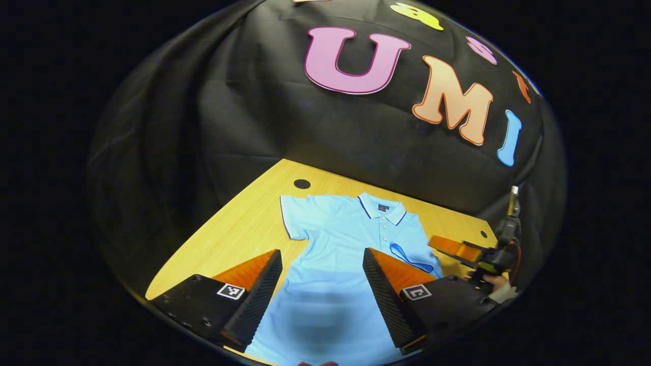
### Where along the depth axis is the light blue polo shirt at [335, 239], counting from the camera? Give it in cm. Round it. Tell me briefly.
34 centimetres from the camera.

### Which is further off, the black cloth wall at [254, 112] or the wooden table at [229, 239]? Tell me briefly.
The black cloth wall.

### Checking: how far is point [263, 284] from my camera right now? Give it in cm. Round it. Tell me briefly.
Looks like 9 centimetres.

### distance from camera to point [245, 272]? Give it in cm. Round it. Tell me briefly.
9 centimetres from the camera.

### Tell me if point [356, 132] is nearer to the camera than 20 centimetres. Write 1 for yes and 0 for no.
0

